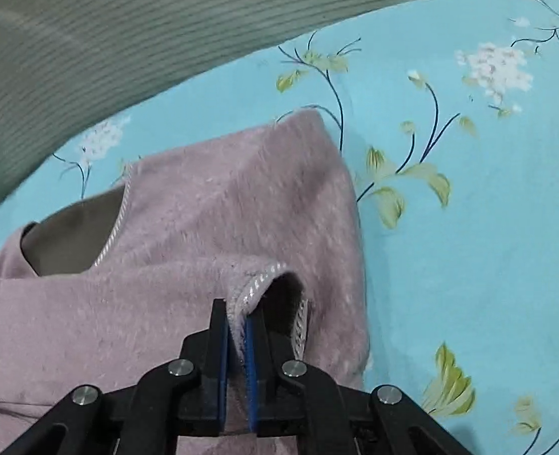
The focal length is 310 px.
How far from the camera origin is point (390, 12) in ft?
0.792

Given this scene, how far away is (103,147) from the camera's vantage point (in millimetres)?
291

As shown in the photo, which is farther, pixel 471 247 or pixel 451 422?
pixel 471 247

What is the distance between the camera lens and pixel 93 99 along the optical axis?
0.293 metres

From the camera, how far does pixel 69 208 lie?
9.75 inches

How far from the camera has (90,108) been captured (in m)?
0.302

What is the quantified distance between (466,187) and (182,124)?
23.8 cm

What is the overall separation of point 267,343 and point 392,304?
0.241ft

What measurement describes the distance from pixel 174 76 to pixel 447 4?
1.018 feet

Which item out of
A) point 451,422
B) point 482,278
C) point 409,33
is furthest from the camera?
point 409,33

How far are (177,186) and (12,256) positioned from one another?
225 millimetres

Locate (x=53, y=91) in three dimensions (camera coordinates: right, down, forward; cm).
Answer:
(-26.2, -16.7, 26.9)

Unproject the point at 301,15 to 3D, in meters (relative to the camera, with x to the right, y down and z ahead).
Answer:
(0.031, -0.219, 0.268)

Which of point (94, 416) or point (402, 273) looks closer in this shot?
point (94, 416)

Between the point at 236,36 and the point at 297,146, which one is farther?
the point at 236,36

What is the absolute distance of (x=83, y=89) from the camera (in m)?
0.281

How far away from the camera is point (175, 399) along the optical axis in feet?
0.213

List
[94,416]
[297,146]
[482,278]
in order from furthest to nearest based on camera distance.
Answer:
1. [297,146]
2. [482,278]
3. [94,416]

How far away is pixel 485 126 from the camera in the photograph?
151mm

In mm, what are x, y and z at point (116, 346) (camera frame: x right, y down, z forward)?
(-94, 72, 155)

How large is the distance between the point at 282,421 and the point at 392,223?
11.5 cm

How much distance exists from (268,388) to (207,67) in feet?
1.053

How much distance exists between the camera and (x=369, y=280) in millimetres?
145
